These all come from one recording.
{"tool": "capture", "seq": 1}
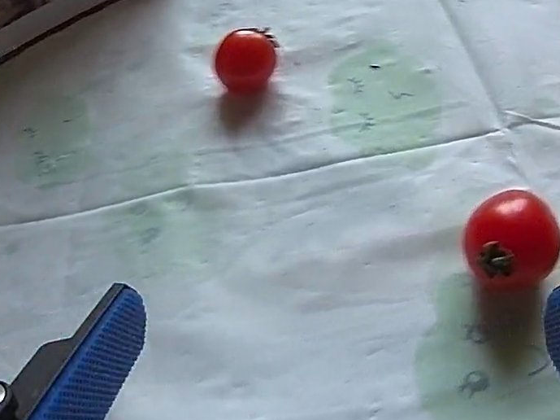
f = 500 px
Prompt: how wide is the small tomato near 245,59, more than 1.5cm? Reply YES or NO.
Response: YES

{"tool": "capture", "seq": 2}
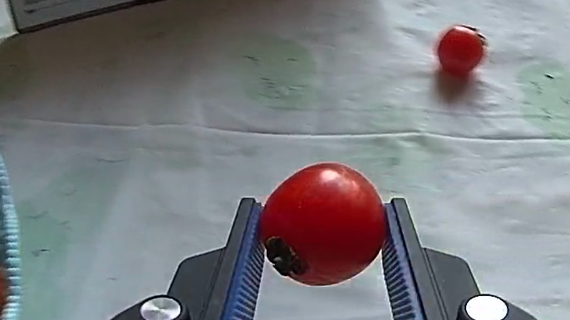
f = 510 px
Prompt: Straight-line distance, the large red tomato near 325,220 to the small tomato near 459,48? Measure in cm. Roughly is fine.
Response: 18

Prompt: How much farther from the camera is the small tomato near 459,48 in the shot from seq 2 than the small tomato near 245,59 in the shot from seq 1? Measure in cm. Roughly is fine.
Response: 7

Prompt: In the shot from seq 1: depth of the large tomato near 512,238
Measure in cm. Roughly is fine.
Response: 12

